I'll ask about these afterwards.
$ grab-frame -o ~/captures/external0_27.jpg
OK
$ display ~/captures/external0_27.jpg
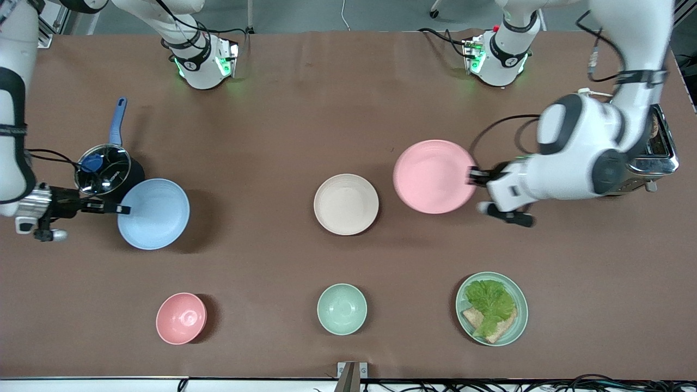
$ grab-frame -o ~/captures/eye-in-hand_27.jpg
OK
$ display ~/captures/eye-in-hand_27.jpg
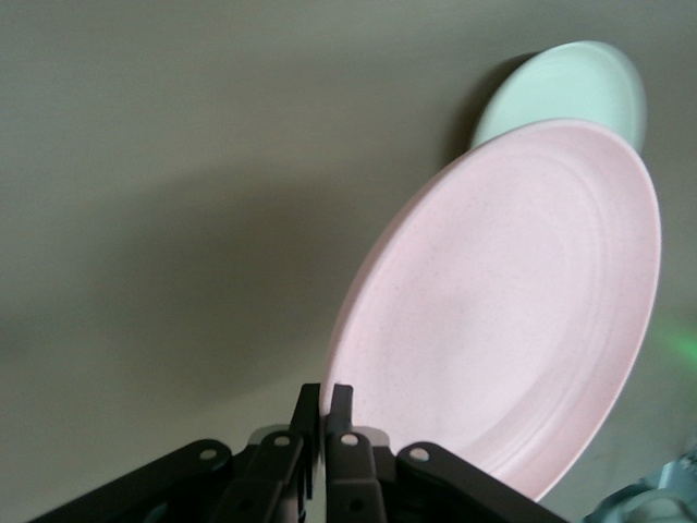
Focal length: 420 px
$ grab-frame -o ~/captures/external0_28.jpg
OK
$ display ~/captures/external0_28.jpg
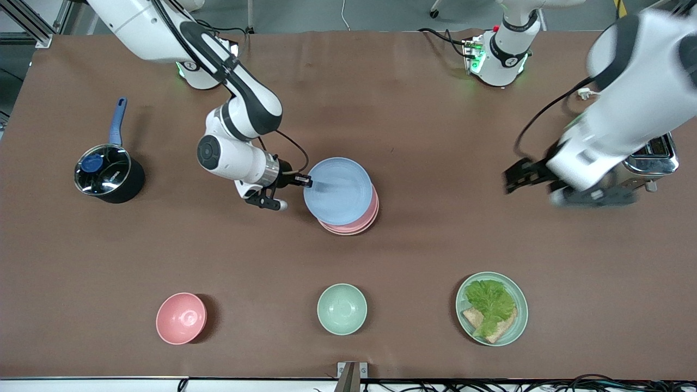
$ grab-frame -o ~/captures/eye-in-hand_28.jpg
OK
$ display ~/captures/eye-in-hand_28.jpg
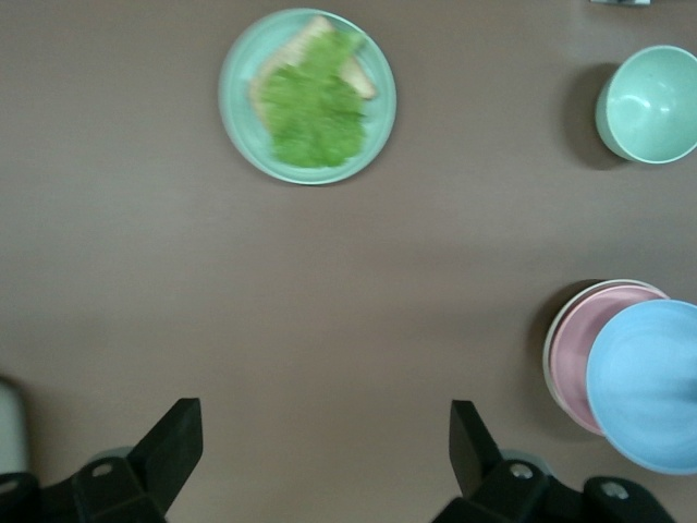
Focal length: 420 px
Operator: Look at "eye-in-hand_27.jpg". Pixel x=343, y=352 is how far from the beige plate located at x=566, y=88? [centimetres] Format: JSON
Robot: {"value_cm": 37.0}
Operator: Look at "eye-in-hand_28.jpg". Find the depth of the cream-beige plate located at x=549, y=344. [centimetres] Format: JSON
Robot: {"value_cm": 54.0}
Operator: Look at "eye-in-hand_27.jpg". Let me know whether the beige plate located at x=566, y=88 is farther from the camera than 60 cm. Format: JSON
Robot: {"value": false}
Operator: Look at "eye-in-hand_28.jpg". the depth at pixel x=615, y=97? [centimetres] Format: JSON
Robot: {"value_cm": 52.5}
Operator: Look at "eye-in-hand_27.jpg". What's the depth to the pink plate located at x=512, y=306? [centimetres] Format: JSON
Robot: {"value_cm": 19.4}
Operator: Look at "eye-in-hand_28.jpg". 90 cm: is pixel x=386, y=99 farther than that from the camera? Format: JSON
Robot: {"value": false}
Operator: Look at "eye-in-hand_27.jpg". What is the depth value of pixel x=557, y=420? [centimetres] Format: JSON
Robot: {"value_cm": 22.1}
